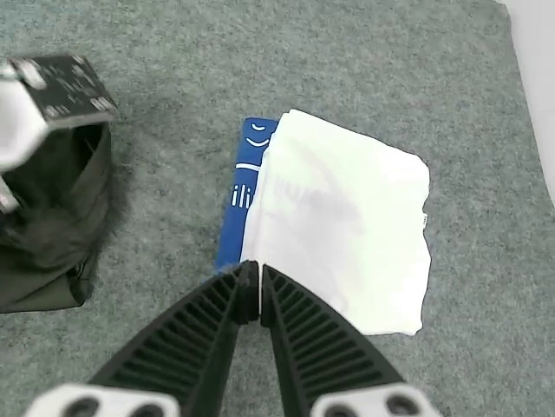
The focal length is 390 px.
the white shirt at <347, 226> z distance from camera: 308 mm
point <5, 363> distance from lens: 265 mm
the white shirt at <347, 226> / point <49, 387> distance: 241 mm
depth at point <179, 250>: 321 mm
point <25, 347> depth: 271 mm
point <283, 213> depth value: 301 mm
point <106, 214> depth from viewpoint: 310 mm
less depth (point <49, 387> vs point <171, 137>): point <49, 387>
